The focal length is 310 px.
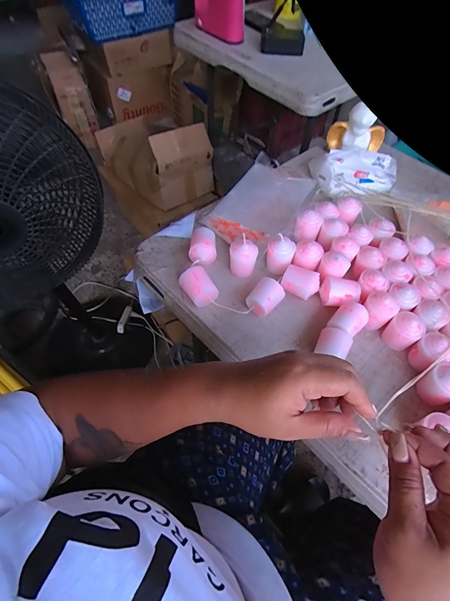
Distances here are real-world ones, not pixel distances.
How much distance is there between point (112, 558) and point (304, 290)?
0.334 meters

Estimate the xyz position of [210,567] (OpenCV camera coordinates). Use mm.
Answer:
(-10, 187, 204)

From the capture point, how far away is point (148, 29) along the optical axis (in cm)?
177.5

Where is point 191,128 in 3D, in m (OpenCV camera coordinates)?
(-0.125, -0.647, 1.216)

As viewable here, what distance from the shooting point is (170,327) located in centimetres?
104.3

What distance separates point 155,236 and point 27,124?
0.274 m

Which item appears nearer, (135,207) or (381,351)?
(381,351)

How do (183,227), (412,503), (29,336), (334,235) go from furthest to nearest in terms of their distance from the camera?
(29,336)
(183,227)
(334,235)
(412,503)

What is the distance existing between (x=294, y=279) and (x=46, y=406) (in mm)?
315

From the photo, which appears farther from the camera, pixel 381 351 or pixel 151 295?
pixel 151 295

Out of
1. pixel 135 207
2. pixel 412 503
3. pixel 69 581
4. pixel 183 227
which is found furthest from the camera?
pixel 135 207

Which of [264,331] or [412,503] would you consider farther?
[264,331]

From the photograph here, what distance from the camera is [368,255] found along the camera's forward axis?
16.71 inches

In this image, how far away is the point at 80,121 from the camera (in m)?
1.950

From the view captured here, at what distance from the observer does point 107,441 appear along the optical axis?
0.279m

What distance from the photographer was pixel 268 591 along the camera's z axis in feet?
0.921

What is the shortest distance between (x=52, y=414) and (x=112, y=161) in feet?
5.042

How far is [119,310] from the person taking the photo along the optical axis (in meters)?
1.253

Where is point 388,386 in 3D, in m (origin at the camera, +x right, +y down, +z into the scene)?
(0.194, 0.103, 0.352)

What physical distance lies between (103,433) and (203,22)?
3.950 ft

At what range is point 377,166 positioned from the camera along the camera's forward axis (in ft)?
1.797

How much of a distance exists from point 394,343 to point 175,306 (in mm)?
291

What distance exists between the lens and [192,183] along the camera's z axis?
1.333 m
